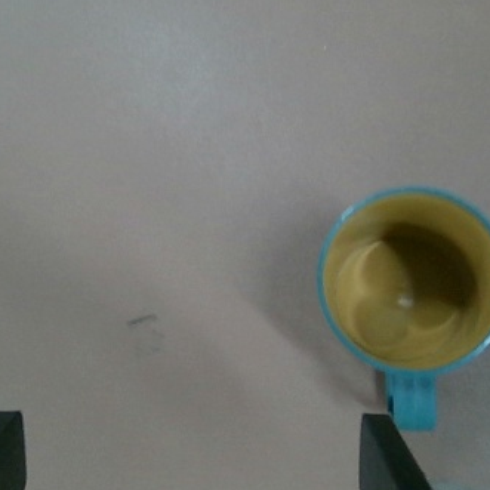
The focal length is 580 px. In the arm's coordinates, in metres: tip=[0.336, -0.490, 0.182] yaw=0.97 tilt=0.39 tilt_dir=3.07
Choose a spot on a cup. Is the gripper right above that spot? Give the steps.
Cup: at (416, 274)
Going straight down, the gripper lands at: (278, 408)
Offset right in the image ≈ 0.086 m
Offset up in the image ≈ 0.076 m
Image right, in the arm's axes = (cos(yaw), sin(yaw)) = (cos(0.97), sin(0.97)) = (0.565, 0.825)
Image up, in the arm's axes = (-sin(yaw), cos(yaw)) = (-0.825, 0.565)
Move = offset right * image right + offset up * image up = 0.086 * (0.565, 0.825) + 0.076 * (-0.825, 0.565) = (-0.014, 0.114) m
Target = tip + move = (0.336, -0.490) + (-0.014, 0.114) = (0.322, -0.376) m
Length of the move = sqrt((-0.014)^2 + 0.114^2) = 0.115 m
Lined up (within 0.02 m)? 0.115 >= 0.02, so no
